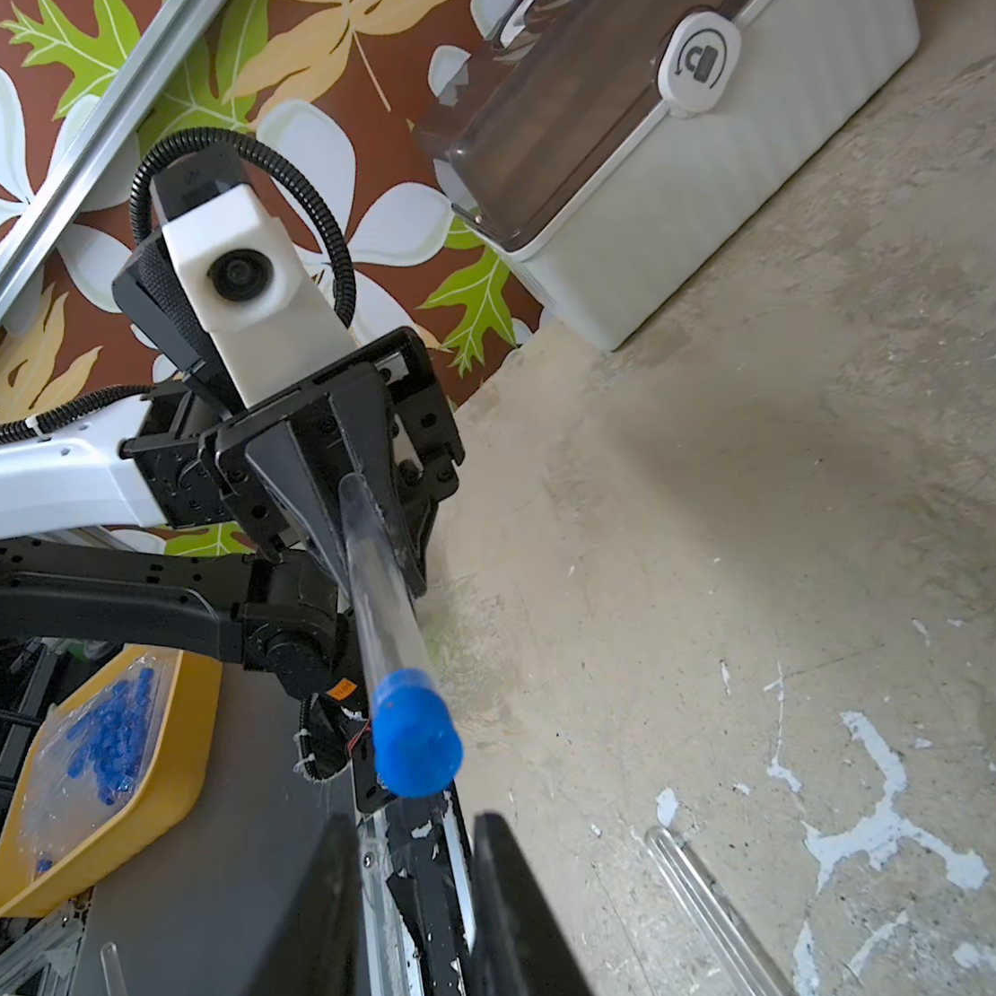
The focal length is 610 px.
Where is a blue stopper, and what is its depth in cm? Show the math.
Position in the image: (409, 720)
Edges: (374, 736), (454, 729)
Size in the image = √((454 - 374)² + (736 - 729)²) = 80 px
Real size ≈ 1.5 cm
Distance = focal length · real size / size in the image = 610 · 1.5 / 80 = 11.4 cm
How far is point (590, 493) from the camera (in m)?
0.469
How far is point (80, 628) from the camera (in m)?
0.416
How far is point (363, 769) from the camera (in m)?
0.477
